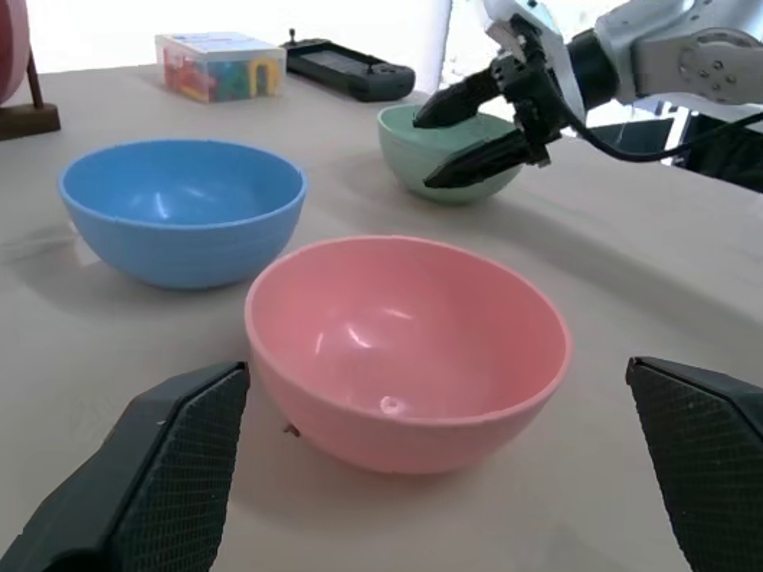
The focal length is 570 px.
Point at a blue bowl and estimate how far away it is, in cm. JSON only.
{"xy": [179, 212], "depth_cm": 37.6}
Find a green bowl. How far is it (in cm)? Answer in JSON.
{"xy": [412, 150], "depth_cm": 44.0}
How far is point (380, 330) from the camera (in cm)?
30.6
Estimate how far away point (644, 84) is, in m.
0.389
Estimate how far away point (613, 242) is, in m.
0.440
